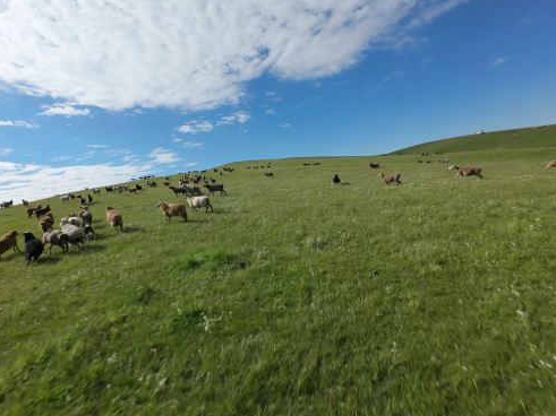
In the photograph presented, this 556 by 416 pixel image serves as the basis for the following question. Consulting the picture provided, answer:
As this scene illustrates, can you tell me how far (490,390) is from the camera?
547cm

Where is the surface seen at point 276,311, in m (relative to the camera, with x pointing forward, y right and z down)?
(8.27, -0.08, 2.72)

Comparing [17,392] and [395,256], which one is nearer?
[17,392]

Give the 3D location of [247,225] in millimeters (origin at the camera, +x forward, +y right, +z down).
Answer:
(18830, -1960, 1076)

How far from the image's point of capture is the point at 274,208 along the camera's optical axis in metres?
23.8

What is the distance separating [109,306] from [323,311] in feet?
20.9

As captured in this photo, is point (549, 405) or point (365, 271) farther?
point (365, 271)

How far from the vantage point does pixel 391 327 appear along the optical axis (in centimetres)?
734

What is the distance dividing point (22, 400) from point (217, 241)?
10854 millimetres

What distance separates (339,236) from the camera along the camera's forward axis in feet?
47.0

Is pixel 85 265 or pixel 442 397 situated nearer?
pixel 442 397

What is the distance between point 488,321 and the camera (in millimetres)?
7365

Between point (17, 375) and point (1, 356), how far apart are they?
165 centimetres

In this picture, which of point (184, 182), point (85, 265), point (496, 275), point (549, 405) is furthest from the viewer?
point (184, 182)

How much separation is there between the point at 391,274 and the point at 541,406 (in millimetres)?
5047

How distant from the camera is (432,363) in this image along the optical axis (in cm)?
613

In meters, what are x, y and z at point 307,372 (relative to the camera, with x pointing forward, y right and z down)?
(5.98, 0.51, 3.09)

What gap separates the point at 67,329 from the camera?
7.81 m

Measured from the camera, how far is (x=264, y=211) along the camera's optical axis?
22830 millimetres

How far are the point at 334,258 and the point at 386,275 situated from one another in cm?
207

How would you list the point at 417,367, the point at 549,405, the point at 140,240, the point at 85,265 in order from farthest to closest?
the point at 140,240
the point at 85,265
the point at 417,367
the point at 549,405

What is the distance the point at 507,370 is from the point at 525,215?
1145 cm

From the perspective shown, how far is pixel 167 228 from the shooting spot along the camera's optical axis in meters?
20.6
